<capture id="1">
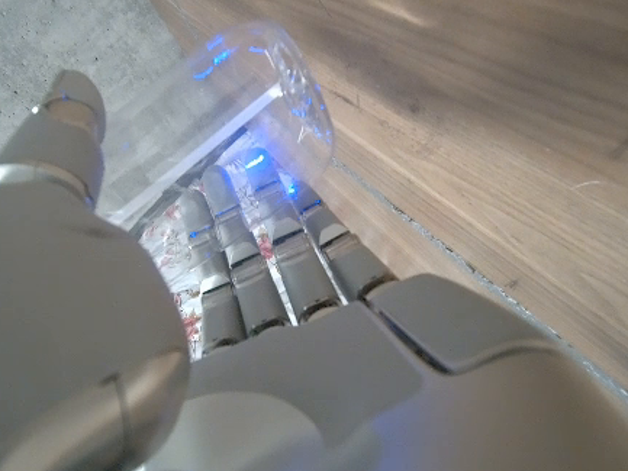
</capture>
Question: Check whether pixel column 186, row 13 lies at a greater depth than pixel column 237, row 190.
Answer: yes

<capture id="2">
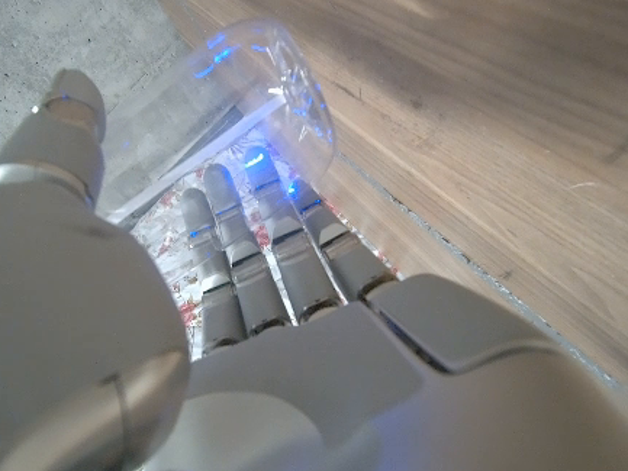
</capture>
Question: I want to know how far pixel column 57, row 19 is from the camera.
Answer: About 55.5 centimetres from the camera.

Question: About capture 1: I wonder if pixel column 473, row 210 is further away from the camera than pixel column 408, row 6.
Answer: yes

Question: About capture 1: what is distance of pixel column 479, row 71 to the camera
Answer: Looks like 15.1 centimetres.

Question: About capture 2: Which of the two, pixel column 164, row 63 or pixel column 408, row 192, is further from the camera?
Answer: Pixel column 164, row 63 is more distant.

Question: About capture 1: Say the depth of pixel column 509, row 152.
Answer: 17.1 centimetres from the camera.

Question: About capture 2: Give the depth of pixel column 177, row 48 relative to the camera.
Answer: It's about 73.5 centimetres away.

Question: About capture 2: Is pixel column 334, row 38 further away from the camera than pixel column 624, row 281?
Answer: yes

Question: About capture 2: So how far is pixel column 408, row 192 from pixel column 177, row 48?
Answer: Roughly 69.3 centimetres.

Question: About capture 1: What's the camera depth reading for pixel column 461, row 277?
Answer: Pixel column 461, row 277 sits about 33.2 centimetres away.

